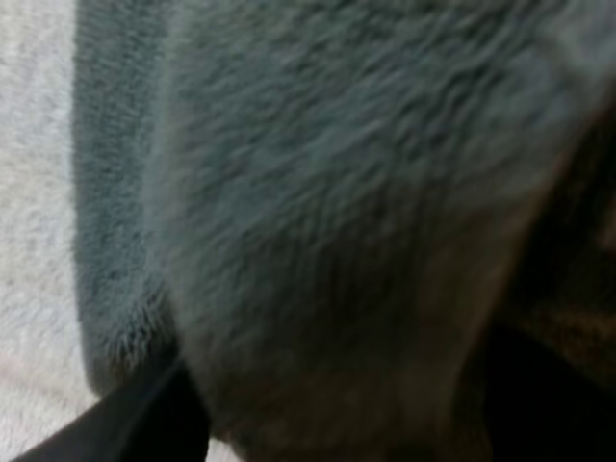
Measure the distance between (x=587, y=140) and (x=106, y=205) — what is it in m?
0.123

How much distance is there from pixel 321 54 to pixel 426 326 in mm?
59

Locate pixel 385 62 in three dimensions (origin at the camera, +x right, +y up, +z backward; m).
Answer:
(0.014, 0.035, -0.117)

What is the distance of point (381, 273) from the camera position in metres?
0.112

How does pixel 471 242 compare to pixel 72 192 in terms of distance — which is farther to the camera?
pixel 72 192

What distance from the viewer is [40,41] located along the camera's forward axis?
174mm

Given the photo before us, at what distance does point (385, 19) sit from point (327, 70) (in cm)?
1.5

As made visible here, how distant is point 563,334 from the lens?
128mm

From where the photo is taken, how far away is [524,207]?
113 millimetres

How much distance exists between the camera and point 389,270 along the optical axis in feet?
0.368

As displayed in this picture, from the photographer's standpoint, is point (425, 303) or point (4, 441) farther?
point (4, 441)

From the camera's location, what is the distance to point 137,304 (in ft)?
0.483

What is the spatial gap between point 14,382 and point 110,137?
0.089 m

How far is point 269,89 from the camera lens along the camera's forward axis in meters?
0.123

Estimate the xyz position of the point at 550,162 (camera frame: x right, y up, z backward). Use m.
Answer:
(0.045, 0.015, -0.113)

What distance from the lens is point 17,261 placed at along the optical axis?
186mm

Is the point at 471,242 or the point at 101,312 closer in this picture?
the point at 471,242

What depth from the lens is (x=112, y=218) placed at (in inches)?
6.44

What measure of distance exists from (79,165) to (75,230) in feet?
0.064

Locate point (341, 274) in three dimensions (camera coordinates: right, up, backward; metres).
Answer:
(0.005, -0.007, -0.113)

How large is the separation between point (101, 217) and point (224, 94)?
6.3cm
